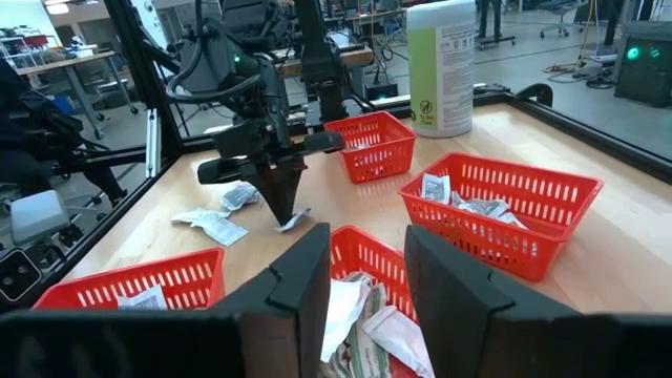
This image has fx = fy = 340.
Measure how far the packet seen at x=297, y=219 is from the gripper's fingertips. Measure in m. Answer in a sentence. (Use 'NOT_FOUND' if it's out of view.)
The gap is 0.326 m.
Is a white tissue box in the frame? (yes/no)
no
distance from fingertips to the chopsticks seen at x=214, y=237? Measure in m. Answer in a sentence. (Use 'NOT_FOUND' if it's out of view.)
NOT_FOUND
